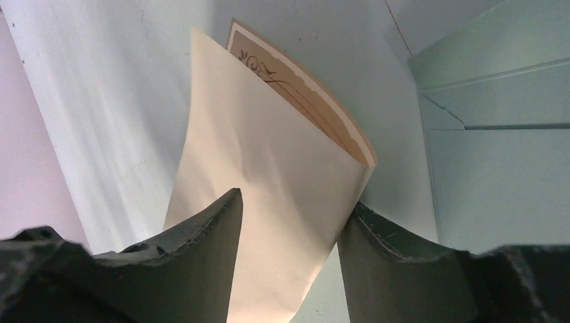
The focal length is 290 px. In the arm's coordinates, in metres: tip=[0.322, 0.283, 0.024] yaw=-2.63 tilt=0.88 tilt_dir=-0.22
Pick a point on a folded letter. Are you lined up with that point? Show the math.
Folded letter: at (269, 168)
Where the gripper would land if lowered straight down: (286, 196)
Offset right in the image ≈ -0.006 m
Offset up in the image ≈ 0.015 m
Image right, in the arm's axes = (cos(yaw), sin(yaw)) = (cos(-2.63), sin(-2.63)) = (-0.872, -0.490)
Image up, in the arm's axes = (-sin(yaw), cos(yaw)) = (0.490, -0.872)
Move = offset right · image right + offset up · image up = -0.006 · (-0.872, -0.490) + 0.015 · (0.490, -0.872) = (0.013, -0.010) m
New position = tip + move = (0.322, 0.283) + (0.013, -0.010) = (0.335, 0.273) m
Distance to move = √(0.013² + (-0.010)²) = 0.016 m
Lined up (within 0.02 m)? 0.016 < 0.02, so yes
